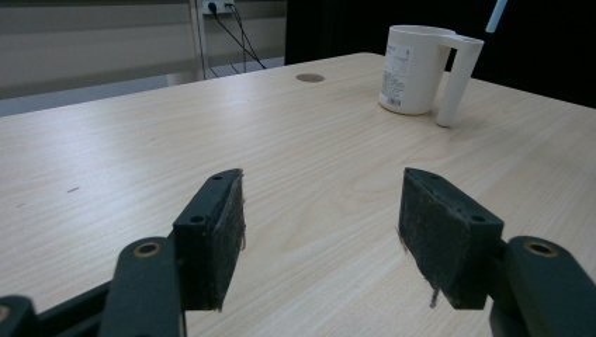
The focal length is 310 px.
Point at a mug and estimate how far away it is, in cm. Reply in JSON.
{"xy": [420, 45], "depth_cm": 33.9}
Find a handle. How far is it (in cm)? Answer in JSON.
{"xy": [468, 45], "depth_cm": 30.7}
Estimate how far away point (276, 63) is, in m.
1.86
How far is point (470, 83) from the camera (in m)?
0.52
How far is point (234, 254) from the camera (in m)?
0.09
